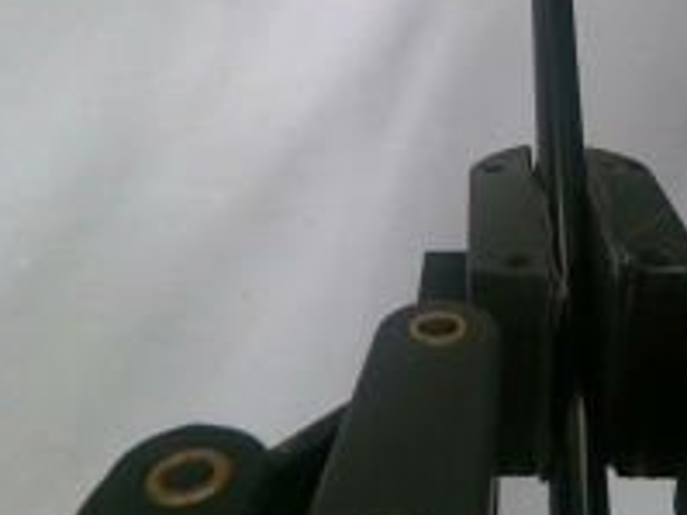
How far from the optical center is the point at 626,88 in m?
0.209

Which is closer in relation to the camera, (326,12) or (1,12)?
(1,12)

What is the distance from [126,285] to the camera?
0.140 meters

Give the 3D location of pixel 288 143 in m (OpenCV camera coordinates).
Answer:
(-0.011, -0.024, 0.160)

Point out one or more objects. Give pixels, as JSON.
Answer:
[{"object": "brush handle", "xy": [550, 50]}]

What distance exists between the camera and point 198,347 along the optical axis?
0.141m

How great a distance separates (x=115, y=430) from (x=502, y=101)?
11.7 centimetres

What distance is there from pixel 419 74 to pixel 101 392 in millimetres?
99

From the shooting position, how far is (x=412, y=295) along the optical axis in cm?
16.0

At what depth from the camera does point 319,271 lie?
6.07 inches

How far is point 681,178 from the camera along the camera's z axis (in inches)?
8.11

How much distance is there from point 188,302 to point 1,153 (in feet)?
0.131

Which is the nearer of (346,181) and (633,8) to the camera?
(346,181)

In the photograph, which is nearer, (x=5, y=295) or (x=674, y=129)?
(x=5, y=295)

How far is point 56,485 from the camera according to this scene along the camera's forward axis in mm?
127

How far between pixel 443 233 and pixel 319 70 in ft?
0.150

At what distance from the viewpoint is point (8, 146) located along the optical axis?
0.456 ft

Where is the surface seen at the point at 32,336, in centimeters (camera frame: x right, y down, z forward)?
(-4.9, 1.2, 13.1)
